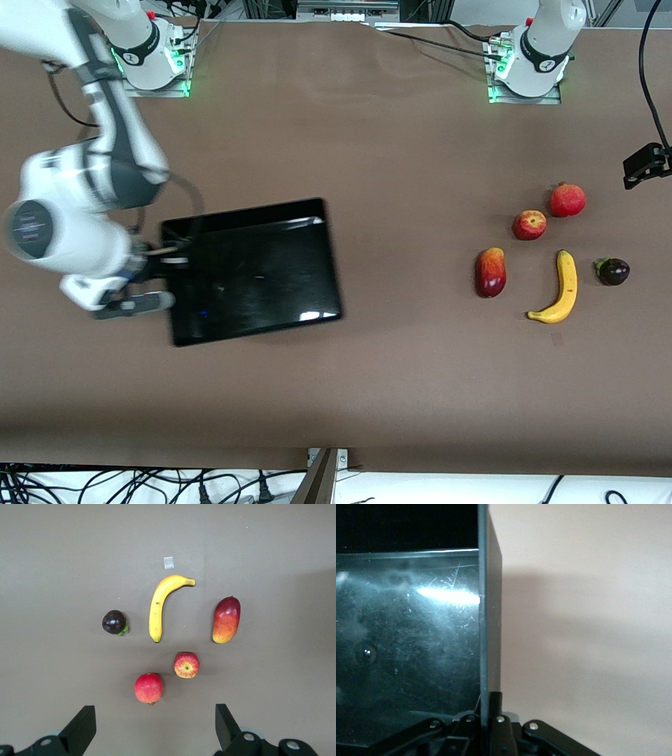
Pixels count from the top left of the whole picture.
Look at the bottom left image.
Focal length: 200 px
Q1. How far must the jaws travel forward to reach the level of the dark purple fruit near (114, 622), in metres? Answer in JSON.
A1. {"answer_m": 0.347}

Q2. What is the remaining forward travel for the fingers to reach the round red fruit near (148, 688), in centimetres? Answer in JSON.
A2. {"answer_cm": 34.8}

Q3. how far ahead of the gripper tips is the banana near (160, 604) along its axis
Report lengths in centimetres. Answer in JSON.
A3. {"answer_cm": 35.8}

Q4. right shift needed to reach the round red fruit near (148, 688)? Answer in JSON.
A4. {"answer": false}

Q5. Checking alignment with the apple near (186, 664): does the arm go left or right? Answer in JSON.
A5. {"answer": "right"}

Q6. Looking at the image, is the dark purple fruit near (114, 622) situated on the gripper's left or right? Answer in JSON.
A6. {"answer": "left"}

